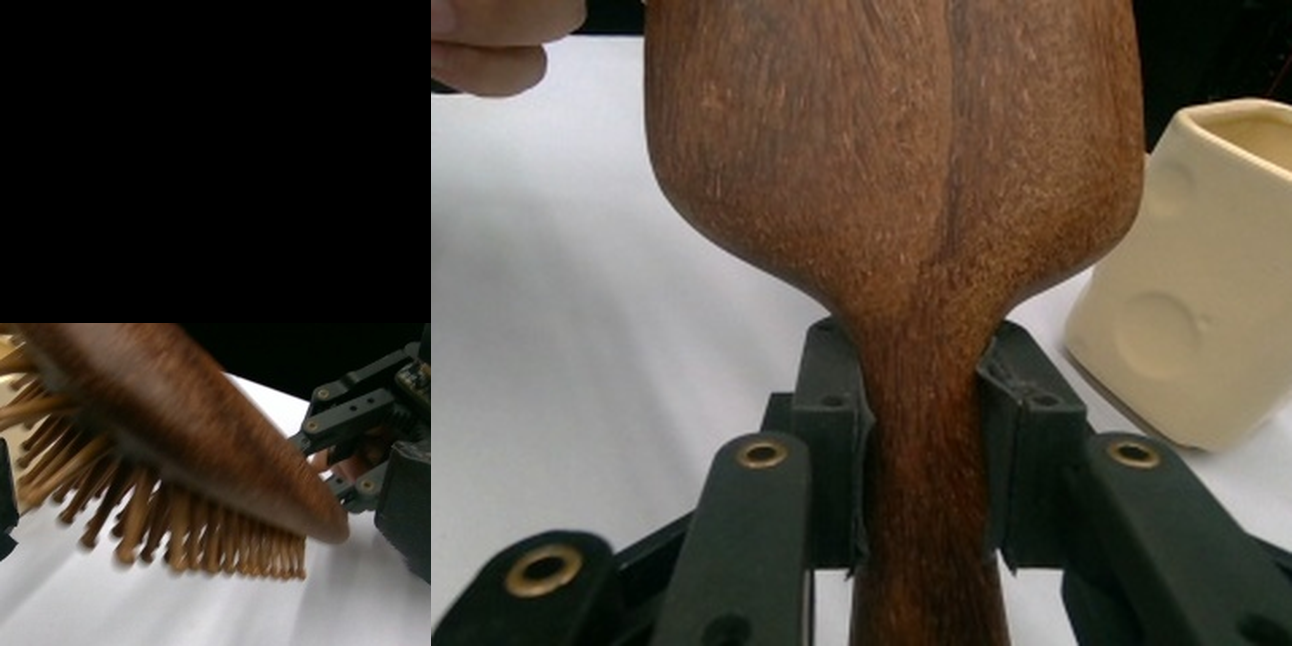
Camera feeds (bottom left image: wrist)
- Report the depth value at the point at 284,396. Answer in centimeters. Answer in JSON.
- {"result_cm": 48.9}
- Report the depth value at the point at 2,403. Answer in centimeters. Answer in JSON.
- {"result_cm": 18.6}
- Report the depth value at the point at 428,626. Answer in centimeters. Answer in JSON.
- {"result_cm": 27.6}
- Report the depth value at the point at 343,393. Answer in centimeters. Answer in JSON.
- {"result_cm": 20.1}
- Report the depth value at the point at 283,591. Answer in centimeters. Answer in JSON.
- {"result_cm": 26.5}
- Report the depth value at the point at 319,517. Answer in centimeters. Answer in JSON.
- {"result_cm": 10.7}
